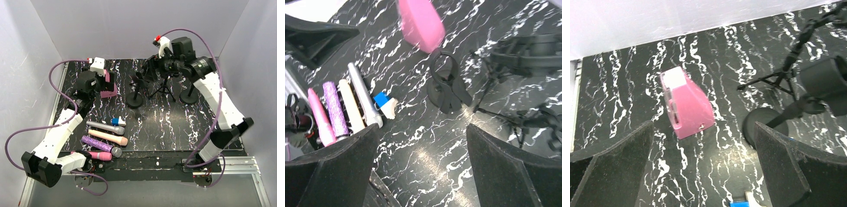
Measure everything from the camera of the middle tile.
Q: Which way should the end effector shift to line up with the black mount near (527, 51), left or right?
a) left
b) right
A: b
Q: How far must the end effector move forward until its tips are level with the black mount near (527, 51)?
a) 4 centimeters
b) 7 centimeters
A: b
